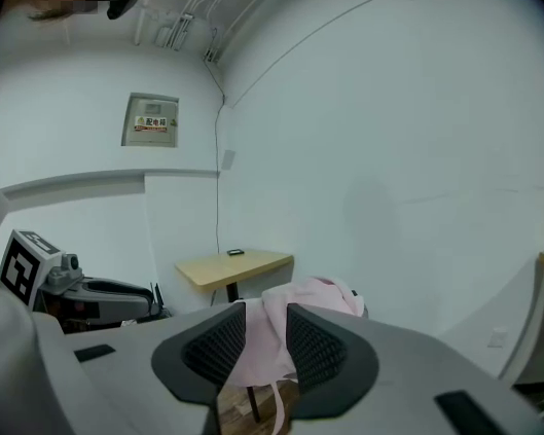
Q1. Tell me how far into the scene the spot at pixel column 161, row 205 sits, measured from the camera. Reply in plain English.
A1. The spot at pixel column 161, row 205 sits about 1099 mm away.

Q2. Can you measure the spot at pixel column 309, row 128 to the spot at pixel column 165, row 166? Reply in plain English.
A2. 1125 mm or so.

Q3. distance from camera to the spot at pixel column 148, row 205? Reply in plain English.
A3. Roughly 1033 mm from the viewpoint.

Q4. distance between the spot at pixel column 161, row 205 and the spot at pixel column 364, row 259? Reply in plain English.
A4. ~1425 mm

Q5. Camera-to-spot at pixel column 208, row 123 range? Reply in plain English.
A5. That's 1363 mm.

